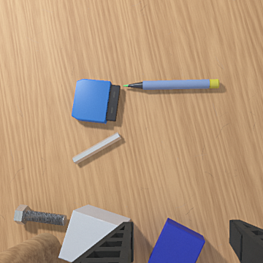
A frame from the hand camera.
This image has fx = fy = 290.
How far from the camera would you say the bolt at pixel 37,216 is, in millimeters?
269 mm
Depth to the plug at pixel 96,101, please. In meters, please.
0.278 m
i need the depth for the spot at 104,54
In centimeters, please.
29.4 cm
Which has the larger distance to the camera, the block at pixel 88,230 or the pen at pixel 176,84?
the pen
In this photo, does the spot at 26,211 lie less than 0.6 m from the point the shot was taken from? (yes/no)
yes
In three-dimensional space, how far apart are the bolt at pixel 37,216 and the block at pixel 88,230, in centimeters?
6.5 cm
